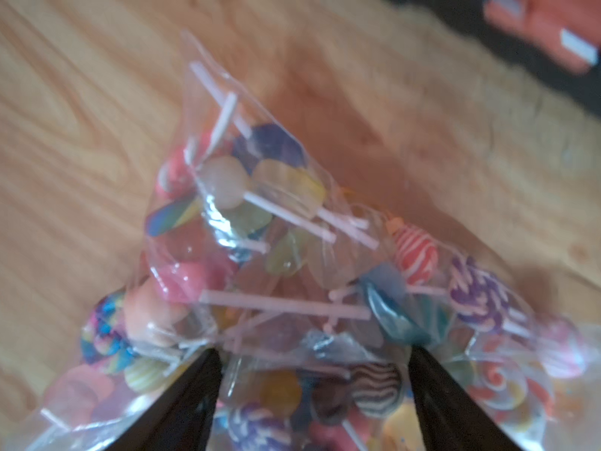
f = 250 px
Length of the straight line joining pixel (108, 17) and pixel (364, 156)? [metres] 0.122
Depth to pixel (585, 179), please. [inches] 3.8
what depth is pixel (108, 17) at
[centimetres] 10.9
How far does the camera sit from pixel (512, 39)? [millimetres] 77
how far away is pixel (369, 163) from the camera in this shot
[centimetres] 10.5
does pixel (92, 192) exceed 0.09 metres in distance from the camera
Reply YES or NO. YES
